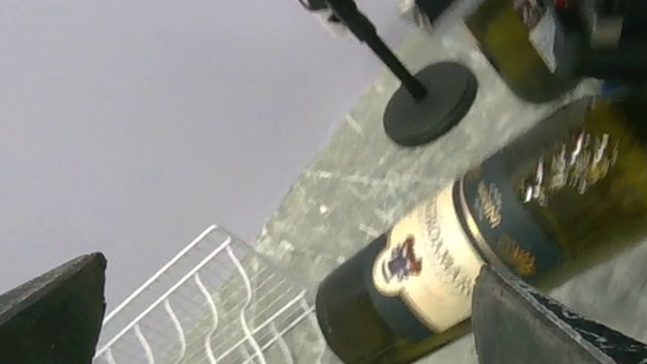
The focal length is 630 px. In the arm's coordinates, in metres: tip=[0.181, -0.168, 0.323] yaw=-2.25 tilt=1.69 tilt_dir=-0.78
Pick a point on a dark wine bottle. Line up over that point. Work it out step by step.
Dark wine bottle: pixel (510, 13)
Where the gripper would land: below the image
Offset right in the image ~ 0.052 m
Offset up in the image ~ 0.386 m
Image right, in the arm's axes = (cos(yaw), sin(yaw)) = (cos(-2.25), sin(-2.25)) = (-0.628, -0.778)
Image up, in the arm's axes = (-sin(yaw), cos(yaw)) = (0.778, -0.628)
Move = offset right * image right + offset up * image up = 0.052 * (-0.628, -0.778) + 0.386 * (0.778, -0.628) = (0.268, -0.283) m
Target = tip + move = (0.181, -0.168) + (0.268, -0.283) = (0.449, -0.451) m
Length of the move = sqrt(0.268**2 + (-0.283)**2) = 0.390 m
Lined up before the move (within 0.02 m)? 0.390 >= 0.02, so no
